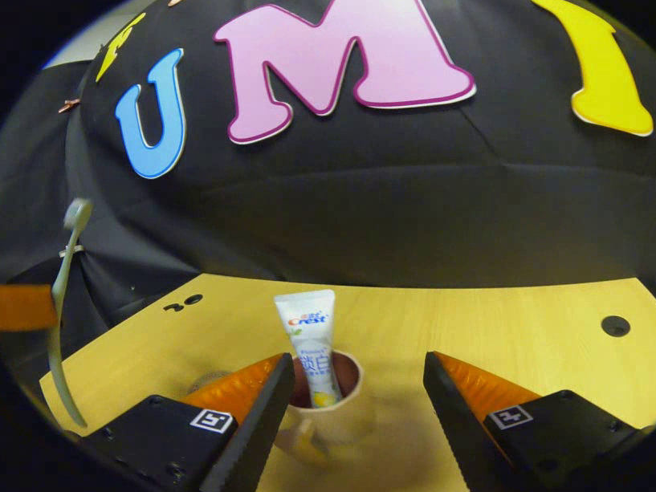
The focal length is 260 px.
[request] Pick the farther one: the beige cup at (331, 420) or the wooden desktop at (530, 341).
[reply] the wooden desktop
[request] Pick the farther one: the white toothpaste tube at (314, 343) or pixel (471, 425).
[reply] the white toothpaste tube at (314, 343)
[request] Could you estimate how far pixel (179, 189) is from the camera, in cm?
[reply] 50.6 cm
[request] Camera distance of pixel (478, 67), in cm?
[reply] 19.8 cm
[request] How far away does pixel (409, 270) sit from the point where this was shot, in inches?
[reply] 16.6 in
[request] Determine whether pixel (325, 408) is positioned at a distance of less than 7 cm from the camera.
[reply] nope
